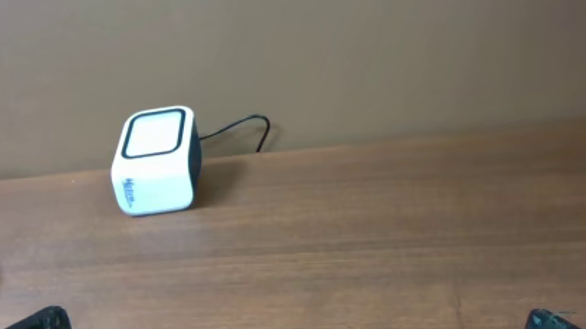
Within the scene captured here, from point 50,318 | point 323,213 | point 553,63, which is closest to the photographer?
point 50,318

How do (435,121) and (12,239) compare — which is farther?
(435,121)

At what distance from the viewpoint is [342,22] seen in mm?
578

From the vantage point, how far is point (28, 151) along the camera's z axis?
70.1cm

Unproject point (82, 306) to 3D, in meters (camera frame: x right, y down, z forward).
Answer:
(-0.185, 0.125, 0.410)

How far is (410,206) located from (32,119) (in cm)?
54.8

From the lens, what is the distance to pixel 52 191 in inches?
25.09

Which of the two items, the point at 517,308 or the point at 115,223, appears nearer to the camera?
the point at 517,308

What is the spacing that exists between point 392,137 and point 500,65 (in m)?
0.162

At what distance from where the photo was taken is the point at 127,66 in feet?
2.067

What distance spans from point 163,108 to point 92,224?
6.47 inches

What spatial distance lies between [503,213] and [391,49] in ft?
0.832

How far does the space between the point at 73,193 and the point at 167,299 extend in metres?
0.297

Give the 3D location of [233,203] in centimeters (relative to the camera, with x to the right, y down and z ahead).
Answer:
(-6.7, 4.4, 53.2)

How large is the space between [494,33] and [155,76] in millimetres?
441

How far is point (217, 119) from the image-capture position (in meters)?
0.650

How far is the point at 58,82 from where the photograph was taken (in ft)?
2.127

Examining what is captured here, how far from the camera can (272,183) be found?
1.855 ft

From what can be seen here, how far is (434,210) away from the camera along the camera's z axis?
0.460m

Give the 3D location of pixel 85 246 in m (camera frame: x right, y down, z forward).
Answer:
(-0.221, 0.087, 0.498)

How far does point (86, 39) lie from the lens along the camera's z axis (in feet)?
2.029

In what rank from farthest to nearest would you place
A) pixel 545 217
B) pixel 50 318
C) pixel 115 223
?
pixel 115 223 → pixel 545 217 → pixel 50 318

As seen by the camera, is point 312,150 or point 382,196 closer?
point 382,196
